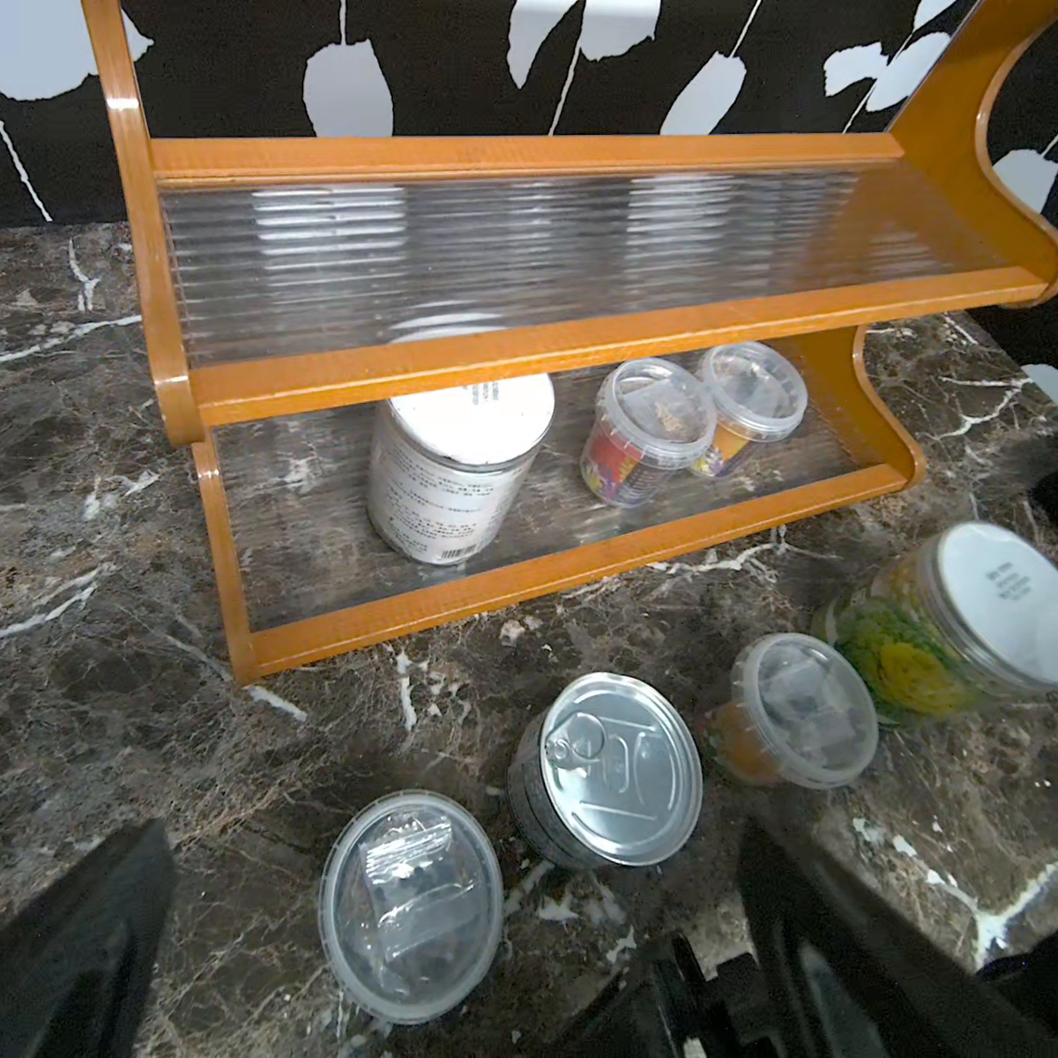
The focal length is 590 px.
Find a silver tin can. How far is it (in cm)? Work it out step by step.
Position in the image: (605, 770)
Edge pixels: (537, 746), (700, 810)
Span in the image = √((700 − 537)² + (810 − 746)²) = 175 px
Actual span ≈ 7.6 cm
Distance from the camera = focal length × actual span / span in the image = 590 × 7.6 / 175 = 25.6 cm
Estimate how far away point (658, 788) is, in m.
0.261
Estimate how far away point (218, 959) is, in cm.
25.0
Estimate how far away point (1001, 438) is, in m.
0.527
